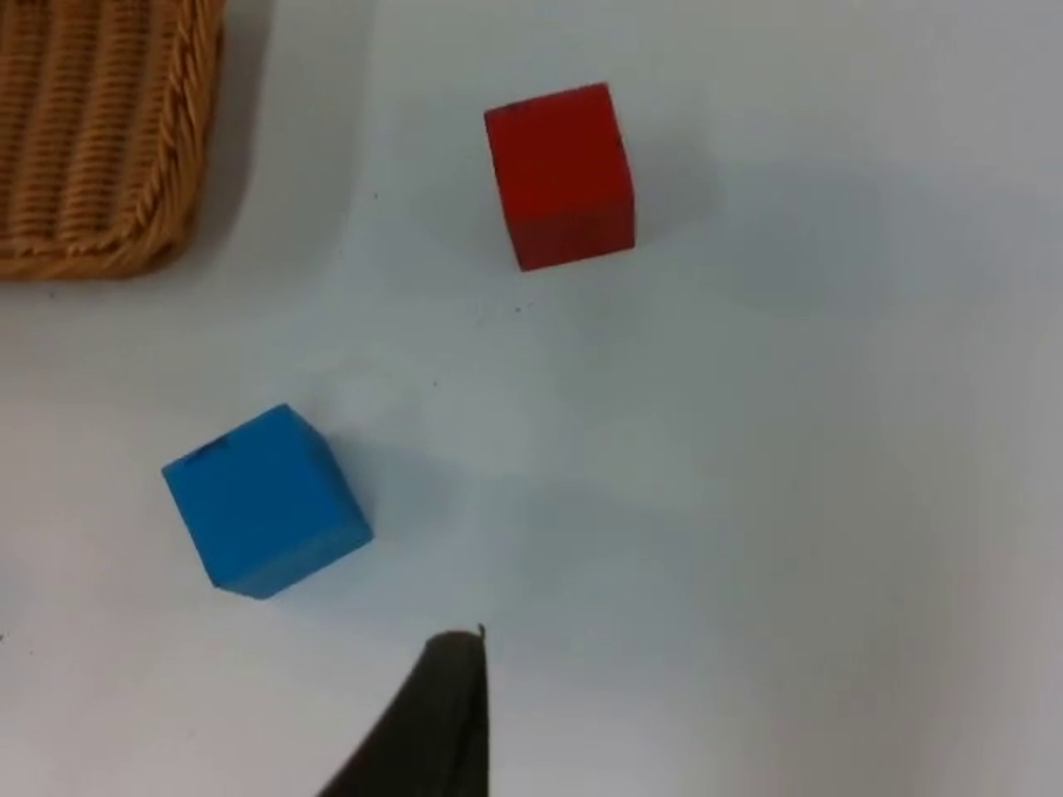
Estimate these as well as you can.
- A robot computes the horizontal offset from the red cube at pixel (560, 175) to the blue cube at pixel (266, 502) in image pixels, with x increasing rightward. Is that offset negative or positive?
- Negative.
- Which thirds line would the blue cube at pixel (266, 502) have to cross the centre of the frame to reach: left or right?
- Right.
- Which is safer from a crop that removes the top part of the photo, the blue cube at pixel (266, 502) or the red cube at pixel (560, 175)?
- The blue cube.
